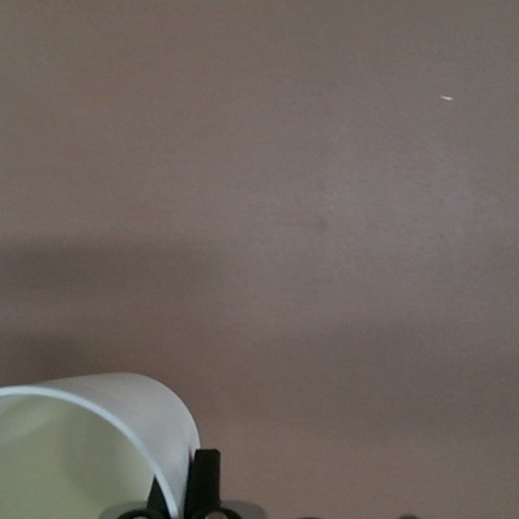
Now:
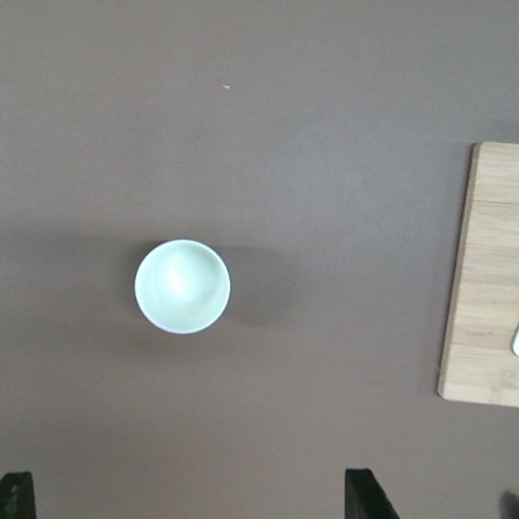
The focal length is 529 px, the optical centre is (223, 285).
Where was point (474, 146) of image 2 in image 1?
out of view
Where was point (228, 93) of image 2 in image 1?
[449, 109]
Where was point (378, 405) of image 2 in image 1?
out of view
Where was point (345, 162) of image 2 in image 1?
out of view
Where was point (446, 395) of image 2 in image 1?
out of view
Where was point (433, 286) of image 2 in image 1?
out of view
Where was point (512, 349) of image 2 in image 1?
out of view
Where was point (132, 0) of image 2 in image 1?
out of view
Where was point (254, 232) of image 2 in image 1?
[494, 311]
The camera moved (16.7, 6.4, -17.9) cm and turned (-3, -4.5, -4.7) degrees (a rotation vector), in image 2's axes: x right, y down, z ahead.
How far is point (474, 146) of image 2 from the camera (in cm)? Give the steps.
In image 1: out of view, so can't triangulate
Depth ≈ 47.3 cm
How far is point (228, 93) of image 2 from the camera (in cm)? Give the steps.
In image 1: (449, 109)
Lens distortion: small
Corrected for the turn = (449, 109) rotated by (3, 4.5, 4.7) degrees = (521, 92)
Shift in x = 521 − 228 = 293 px
Pixels from centre = 521 − 223 = 298 px
Depth = (focal length × move right − pixels from centre × move ahead) ÷ shift = (529 × 16.7 − 298 × (-17.9)) ÷ 293 = (8834.3 − (-5334.2)) ÷ 293 = 14168.5 ÷ 293 = 48.4 cm
